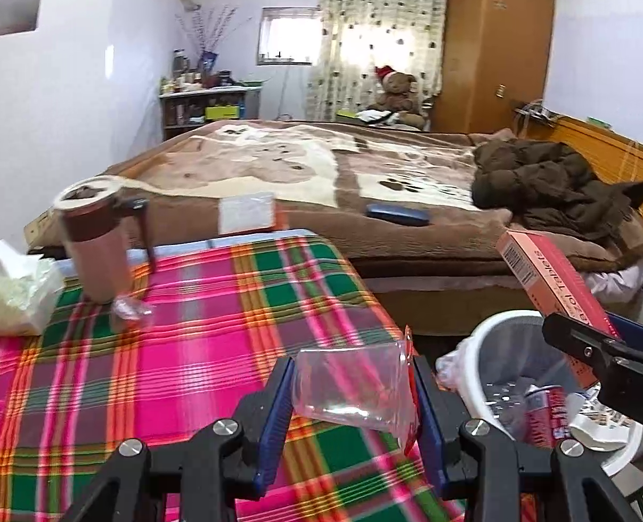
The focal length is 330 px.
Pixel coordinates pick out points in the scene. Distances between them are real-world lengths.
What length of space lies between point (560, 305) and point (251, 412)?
0.164 meters

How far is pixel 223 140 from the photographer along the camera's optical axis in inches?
50.75

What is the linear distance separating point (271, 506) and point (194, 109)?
102.10 inches

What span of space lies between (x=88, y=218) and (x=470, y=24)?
91.80 inches

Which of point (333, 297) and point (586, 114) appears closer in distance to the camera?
point (333, 297)

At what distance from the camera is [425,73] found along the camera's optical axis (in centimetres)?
219.8

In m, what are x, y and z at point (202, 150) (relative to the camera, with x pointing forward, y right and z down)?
(1.109, -0.441, -0.409)

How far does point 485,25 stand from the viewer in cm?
142.5

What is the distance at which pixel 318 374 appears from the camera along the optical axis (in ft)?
0.395

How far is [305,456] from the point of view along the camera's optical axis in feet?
0.677

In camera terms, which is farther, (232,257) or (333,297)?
(232,257)

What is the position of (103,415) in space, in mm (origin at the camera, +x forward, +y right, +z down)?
(209, -189, 125)

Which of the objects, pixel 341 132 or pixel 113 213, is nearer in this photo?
pixel 113 213

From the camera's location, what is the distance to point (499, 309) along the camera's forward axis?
657 millimetres

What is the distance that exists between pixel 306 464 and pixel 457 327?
0.572m

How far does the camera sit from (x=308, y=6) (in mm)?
2032

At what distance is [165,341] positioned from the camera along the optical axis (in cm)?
29.2
